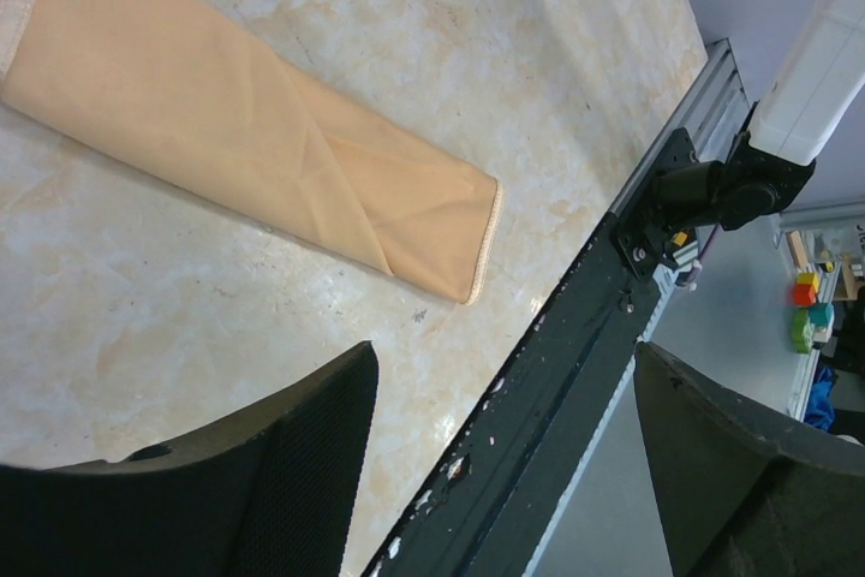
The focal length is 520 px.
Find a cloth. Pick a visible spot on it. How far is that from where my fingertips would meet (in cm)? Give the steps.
Where the fingertips would meet: at (506, 356), depth ≈ 14.9 cm
Cloth: at (145, 77), depth ≈ 20.8 cm
Forward = object depth - fingertip depth = 20.8 - 14.9 = 5.9 cm
Right of the fingertips ≈ -14.6 cm
Down from the fingertips ≈ -10.5 cm
Straight-line distance = √(forward² + right² + down²) = √(5.9² + (-14.6)² + (-10.5)²) = 18.9 cm
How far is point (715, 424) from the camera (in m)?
0.091
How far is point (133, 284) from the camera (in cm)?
22.4
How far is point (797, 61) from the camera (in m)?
0.361
